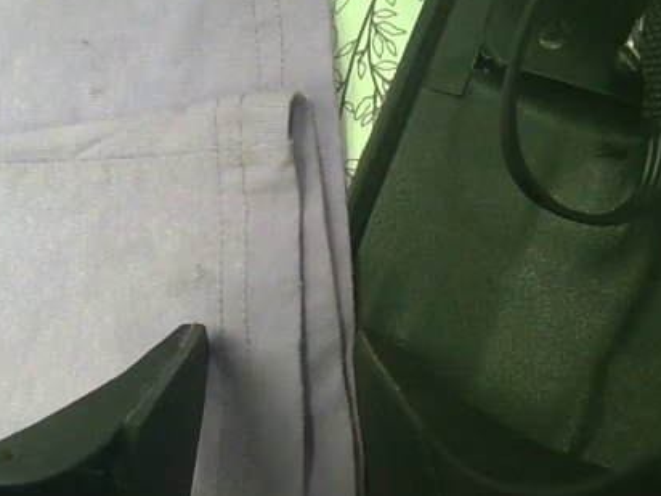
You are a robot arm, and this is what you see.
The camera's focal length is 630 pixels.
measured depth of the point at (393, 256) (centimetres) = 14.9
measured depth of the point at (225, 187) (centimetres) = 15.6
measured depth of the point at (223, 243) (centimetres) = 15.6
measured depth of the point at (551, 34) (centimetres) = 14.6
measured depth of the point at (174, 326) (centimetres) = 15.6
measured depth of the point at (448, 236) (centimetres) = 14.8
